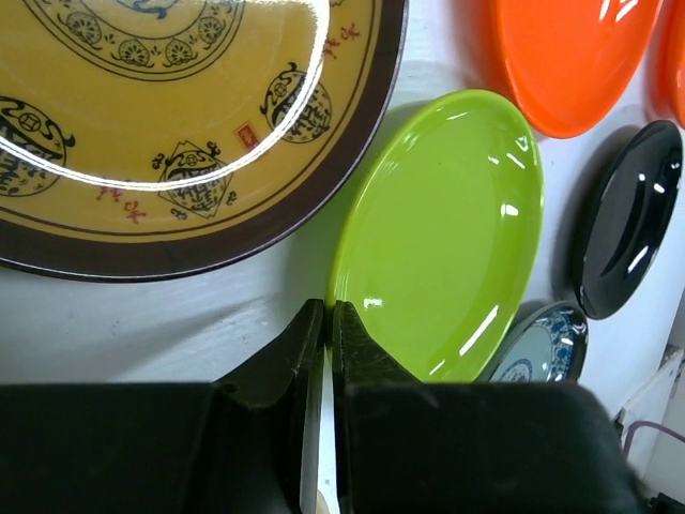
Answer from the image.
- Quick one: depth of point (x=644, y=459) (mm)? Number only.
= 727
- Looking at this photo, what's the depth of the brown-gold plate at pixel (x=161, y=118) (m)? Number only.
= 0.113
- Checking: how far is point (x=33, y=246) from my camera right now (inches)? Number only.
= 3.9
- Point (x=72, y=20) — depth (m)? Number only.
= 0.096
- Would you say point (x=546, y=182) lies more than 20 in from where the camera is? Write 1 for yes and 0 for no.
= 0
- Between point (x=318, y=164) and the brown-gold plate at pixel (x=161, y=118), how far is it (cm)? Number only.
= 4.9
